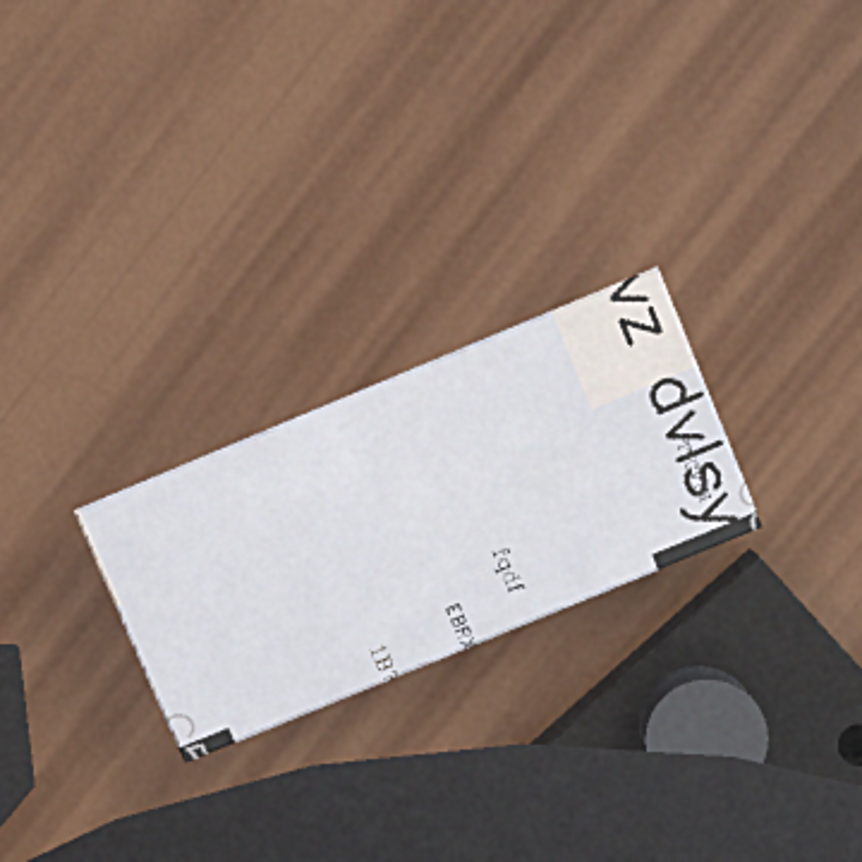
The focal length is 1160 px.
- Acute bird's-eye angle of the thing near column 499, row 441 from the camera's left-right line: 23 degrees
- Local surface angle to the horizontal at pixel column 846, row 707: 0 degrees
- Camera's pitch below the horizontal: 85 degrees
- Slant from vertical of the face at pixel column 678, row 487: 90 degrees
